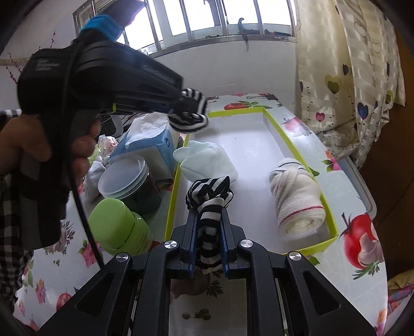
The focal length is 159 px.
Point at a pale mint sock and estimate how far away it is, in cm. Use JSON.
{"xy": [207, 160], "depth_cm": 16.7}
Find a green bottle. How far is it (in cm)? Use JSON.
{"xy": [119, 228], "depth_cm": 11.5}
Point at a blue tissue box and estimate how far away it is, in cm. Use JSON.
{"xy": [147, 144], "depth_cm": 19.0}
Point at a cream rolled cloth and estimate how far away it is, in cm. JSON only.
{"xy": [297, 201], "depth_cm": 11.3}
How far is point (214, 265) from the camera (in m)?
0.10
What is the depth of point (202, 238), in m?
0.11
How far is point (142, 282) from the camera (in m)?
0.05
